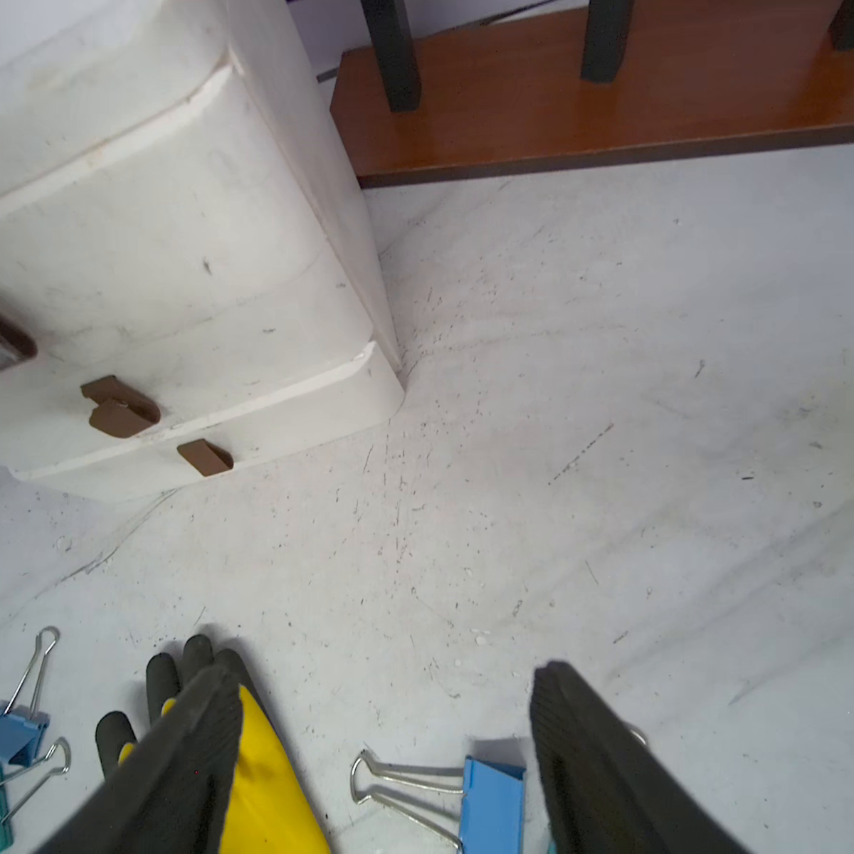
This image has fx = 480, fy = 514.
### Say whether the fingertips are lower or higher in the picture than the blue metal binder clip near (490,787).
The fingertips are higher in the picture.

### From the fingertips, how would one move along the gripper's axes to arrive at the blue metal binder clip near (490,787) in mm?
To get to the blue metal binder clip near (490,787): 56 mm right, 181 mm down and 79 mm forward.

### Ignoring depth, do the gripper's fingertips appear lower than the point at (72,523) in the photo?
Yes.

